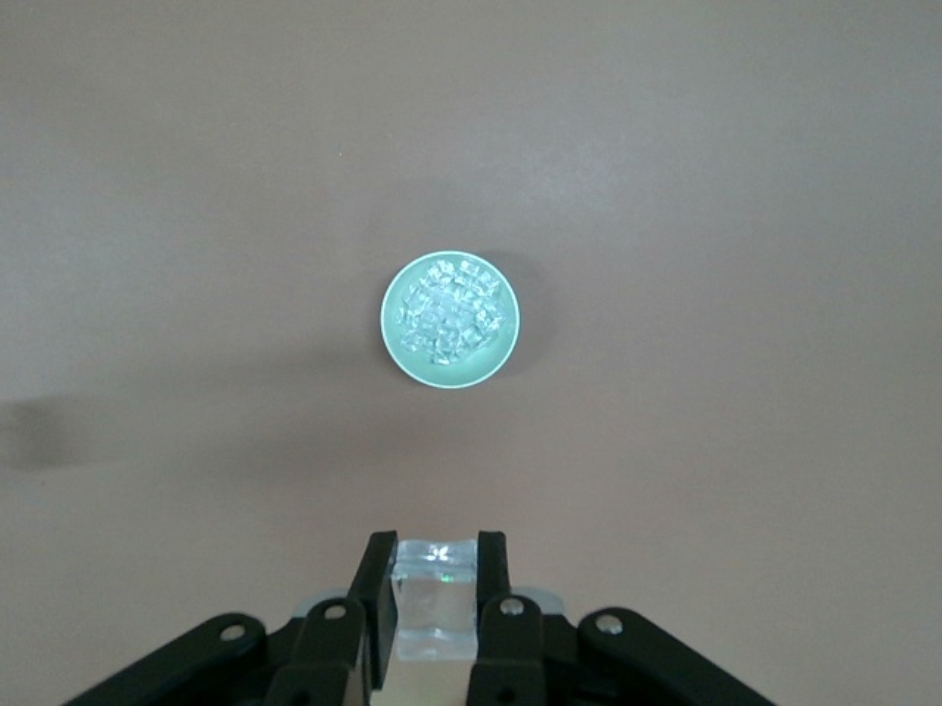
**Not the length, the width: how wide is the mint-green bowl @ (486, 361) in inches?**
5.3 in

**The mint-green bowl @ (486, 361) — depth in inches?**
22.7 in

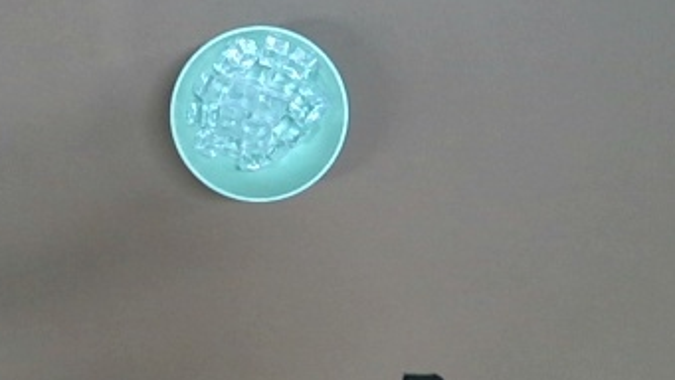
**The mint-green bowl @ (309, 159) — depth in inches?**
23.7 in

